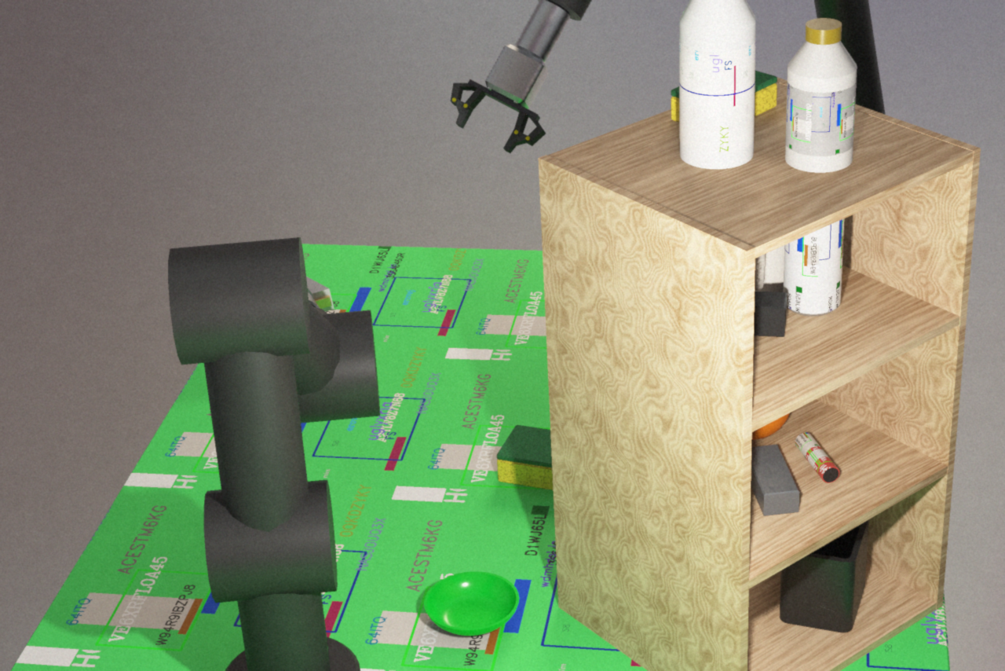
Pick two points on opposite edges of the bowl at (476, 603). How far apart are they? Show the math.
True span ≈ 9.6 cm
Opposite edges: (424, 603), (517, 603)
Apparent span = 517 - 424 = 93 px
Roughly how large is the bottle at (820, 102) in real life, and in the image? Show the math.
True span ≈ 13.0 cm
Opposite edges: (818, 171), (824, 18)
Apparent span = sqrt((824 - 818)^2 + (171 - 18)^2) = 153 px
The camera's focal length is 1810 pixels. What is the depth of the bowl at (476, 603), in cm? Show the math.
Distance from the camera = focal length * true span / apparent span = 1810 * 9.6 / 93 = 186.8 cm
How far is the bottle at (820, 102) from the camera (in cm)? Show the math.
Distance from the camera = focal length * true span / apparent span = 1810 * 13.0 / 153 = 153.8 cm
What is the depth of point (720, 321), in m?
1.49
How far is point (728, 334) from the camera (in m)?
1.49
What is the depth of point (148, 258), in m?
4.60
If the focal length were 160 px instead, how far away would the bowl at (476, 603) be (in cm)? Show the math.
Distance from the camera = focal length * true span / apparent span = 160 * 9.6 / 93 = 16.5 cm
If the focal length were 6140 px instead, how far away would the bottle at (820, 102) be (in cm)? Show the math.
Distance from the camera = focal length * true span / apparent span = 6140 * 13.0 / 153 = 521.7 cm
